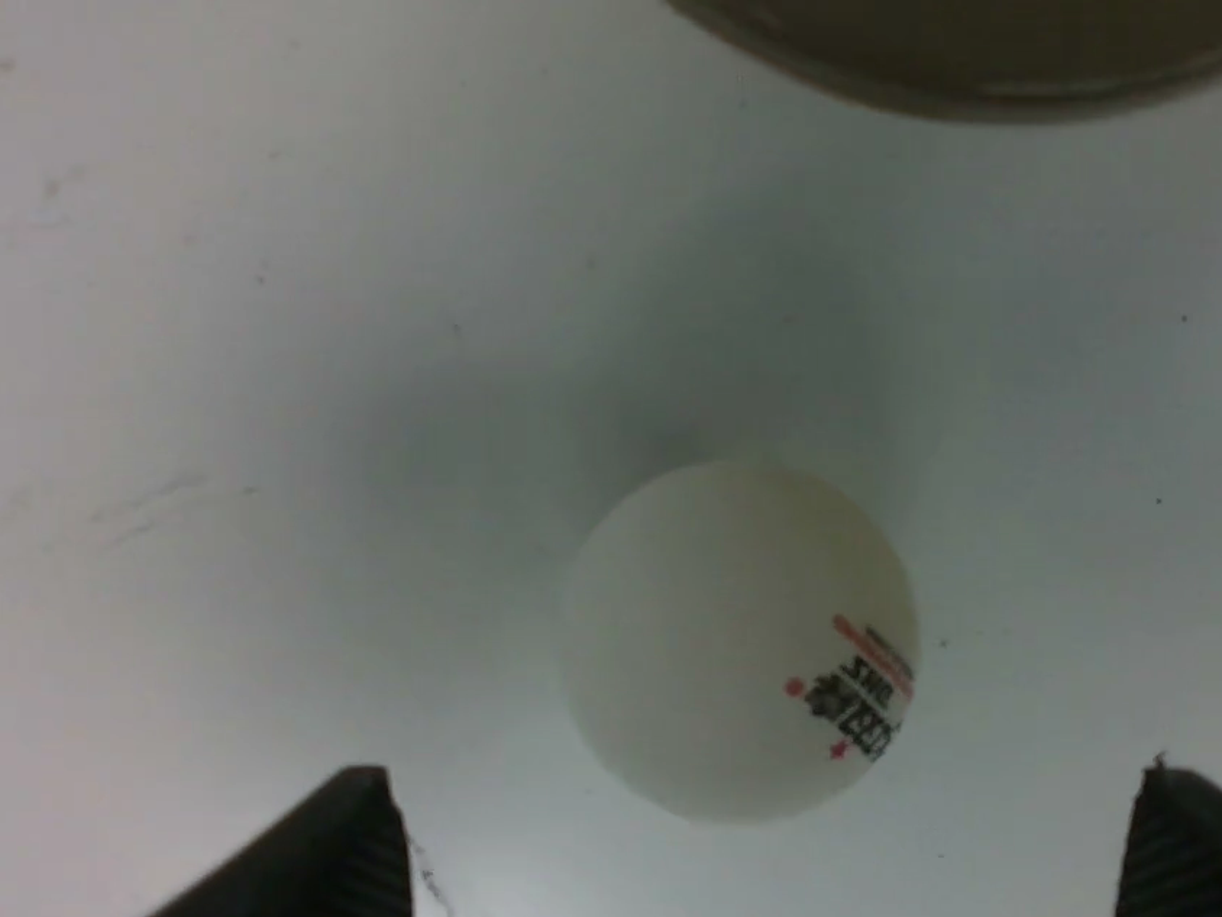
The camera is 161 millimetres above the table.
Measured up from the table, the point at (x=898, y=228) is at 0 millimetres.
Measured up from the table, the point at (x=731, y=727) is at 37 millimetres.
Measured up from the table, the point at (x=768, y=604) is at 38 millimetres.
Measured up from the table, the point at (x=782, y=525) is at 32 millimetres.
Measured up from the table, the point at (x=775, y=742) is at 38 millimetres.
